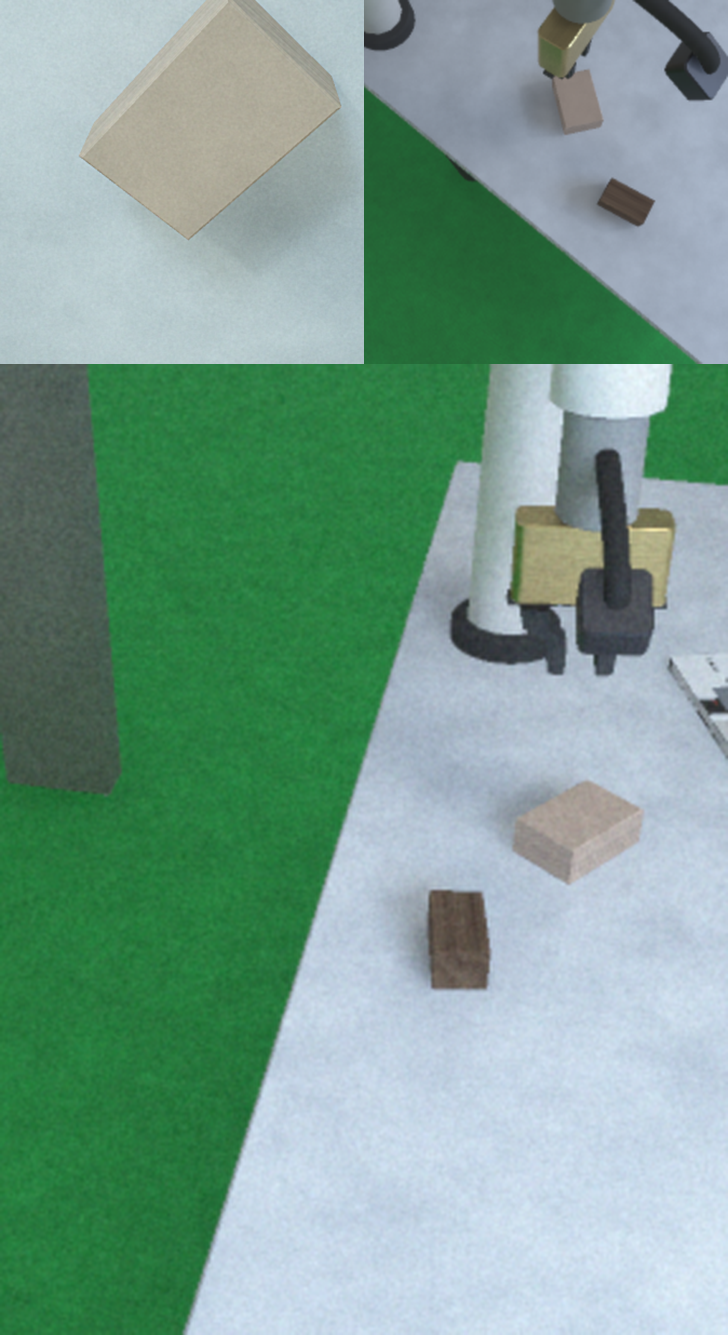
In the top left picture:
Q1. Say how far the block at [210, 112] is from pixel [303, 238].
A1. around 8.2 centimeters

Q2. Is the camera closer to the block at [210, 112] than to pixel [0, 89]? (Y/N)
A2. Y

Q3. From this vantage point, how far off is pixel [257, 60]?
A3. around 19.0 centimeters

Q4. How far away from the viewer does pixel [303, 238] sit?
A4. around 25.4 centimeters

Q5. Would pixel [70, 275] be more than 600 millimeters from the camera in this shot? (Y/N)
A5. N

